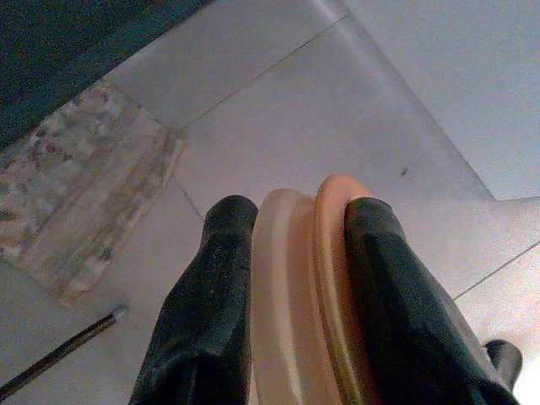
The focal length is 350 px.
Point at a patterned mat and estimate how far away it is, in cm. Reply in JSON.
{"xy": [77, 202], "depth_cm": 71.3}
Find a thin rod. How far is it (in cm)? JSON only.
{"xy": [60, 354], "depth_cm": 61.1}
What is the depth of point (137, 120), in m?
0.713
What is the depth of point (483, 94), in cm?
51.0
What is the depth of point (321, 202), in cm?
9.3
